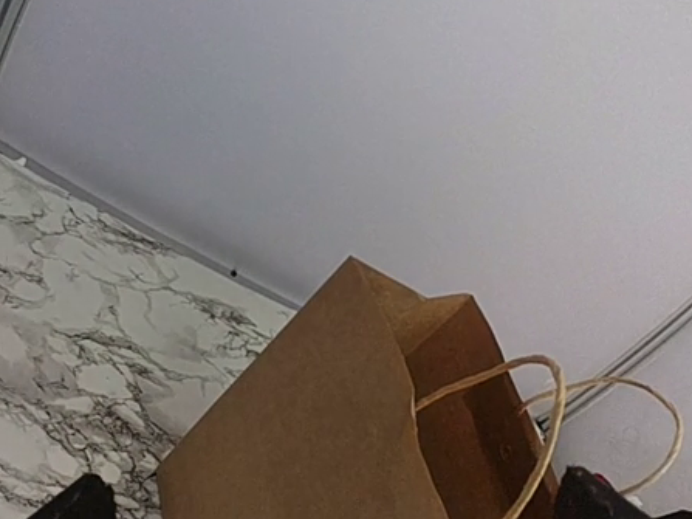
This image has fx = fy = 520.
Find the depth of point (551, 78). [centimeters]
60.9 cm
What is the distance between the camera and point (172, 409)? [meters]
0.508 m
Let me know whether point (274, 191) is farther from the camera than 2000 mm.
no
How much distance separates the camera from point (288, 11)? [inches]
21.3 in
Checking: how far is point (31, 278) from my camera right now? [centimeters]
49.1 cm
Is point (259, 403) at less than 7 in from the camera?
no
